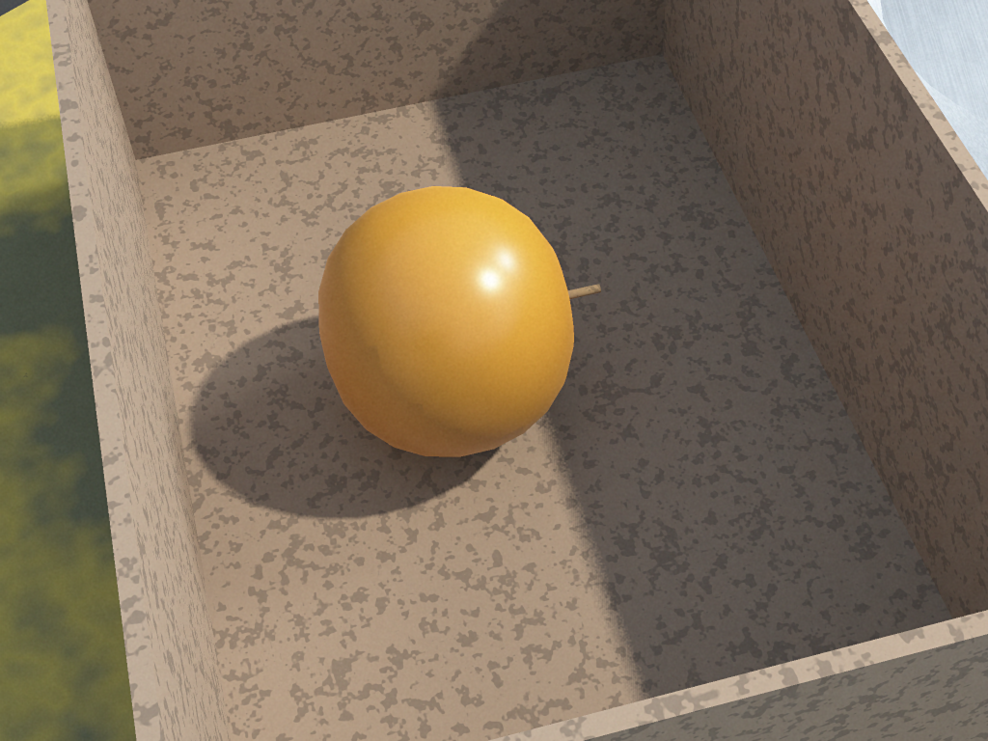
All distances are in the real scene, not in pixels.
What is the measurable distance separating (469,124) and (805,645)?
0.22 metres

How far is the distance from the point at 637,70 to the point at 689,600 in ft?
0.71

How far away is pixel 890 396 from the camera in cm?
40.5

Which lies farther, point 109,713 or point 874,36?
point 109,713

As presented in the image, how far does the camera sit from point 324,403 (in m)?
0.45

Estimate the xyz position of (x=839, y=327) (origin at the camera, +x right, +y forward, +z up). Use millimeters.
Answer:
(100, 430, 12)

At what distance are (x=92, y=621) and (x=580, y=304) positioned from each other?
0.17m

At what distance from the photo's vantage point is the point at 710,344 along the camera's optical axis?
0.46 metres

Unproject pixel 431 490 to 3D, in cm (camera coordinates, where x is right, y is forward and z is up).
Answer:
(-1.8, 42.8, -3.4)

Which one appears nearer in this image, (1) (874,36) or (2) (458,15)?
(1) (874,36)

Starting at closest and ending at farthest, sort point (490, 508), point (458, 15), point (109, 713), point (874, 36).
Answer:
1. point (874, 36)
2. point (109, 713)
3. point (490, 508)
4. point (458, 15)

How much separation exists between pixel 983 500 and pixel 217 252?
0.833 feet

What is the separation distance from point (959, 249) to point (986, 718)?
0.11 m

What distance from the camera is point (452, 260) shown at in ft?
1.26

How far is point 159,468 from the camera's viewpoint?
35.8 centimetres

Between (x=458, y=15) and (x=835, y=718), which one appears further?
(x=458, y=15)

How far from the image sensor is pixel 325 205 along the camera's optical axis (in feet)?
1.64

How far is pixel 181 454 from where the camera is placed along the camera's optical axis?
1.412 feet

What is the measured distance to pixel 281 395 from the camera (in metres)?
0.45

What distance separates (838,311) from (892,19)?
0.17 meters

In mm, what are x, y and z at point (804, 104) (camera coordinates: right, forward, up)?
(87, 419, 75)

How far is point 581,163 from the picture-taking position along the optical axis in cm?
50.8

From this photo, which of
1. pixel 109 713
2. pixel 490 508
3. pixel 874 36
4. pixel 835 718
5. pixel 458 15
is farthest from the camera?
pixel 458 15
